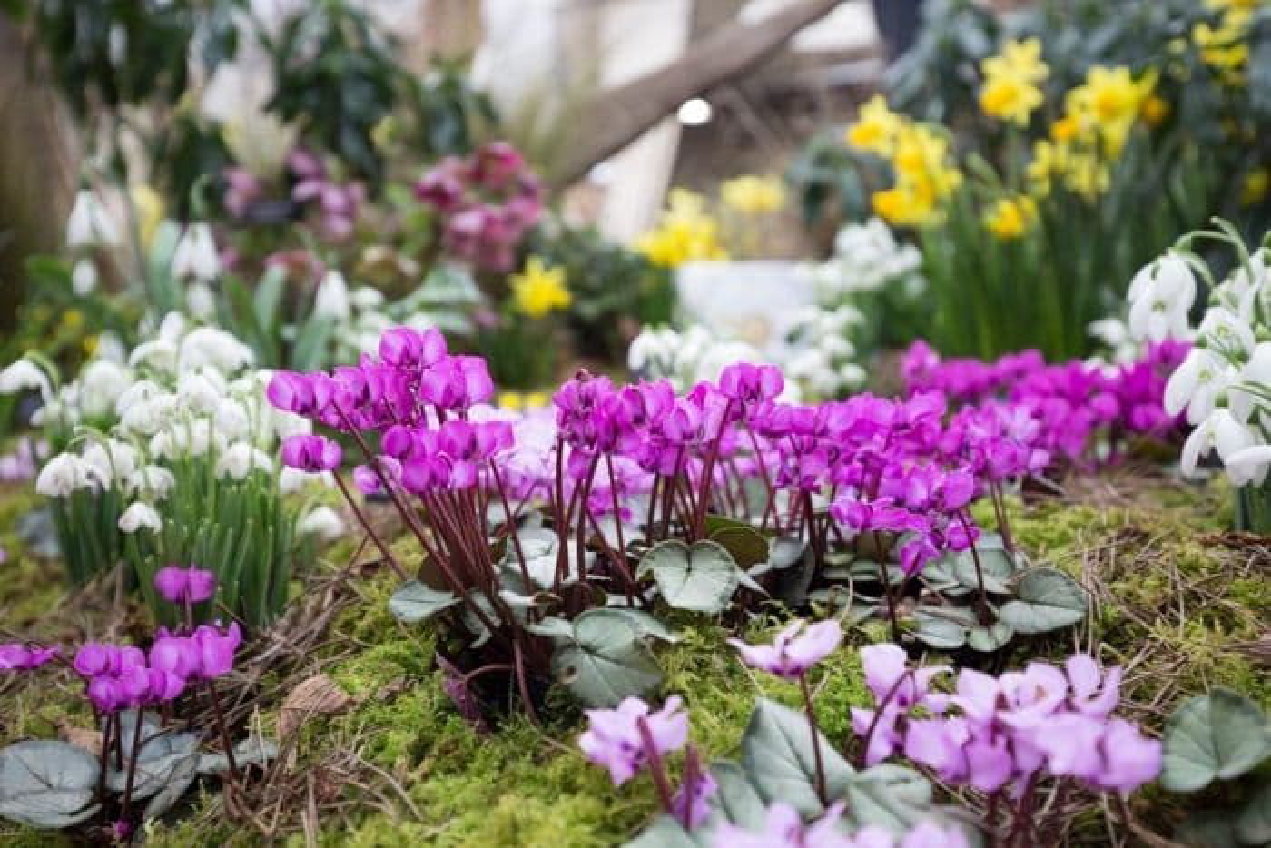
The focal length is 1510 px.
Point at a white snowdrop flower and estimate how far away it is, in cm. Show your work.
Pixel: (1161, 298)
Opposite edges: (1148, 338), (1175, 253)
Apparent span = sqrt((1175 - 1148)^2 + (338 - 253)^2) = 89 px
Real span ≈ 3.3 cm
Depth = focal length * real span / apparent span = 1510 * 3.3 / 89 = 56.0 cm
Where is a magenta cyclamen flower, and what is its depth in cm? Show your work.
Pixel: (792, 649)
Opposite edges: (745, 661), (841, 636)
Apparent span = sqrt((841 - 745)^2 + (661 - 636)^2) = 99 px
Real span ≈ 2.7 cm
Depth = focal length * real span / apparent span = 1510 * 2.7 / 99 = 41.2 cm
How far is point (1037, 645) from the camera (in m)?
0.53
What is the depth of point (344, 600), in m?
0.60
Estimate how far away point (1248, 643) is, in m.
0.50
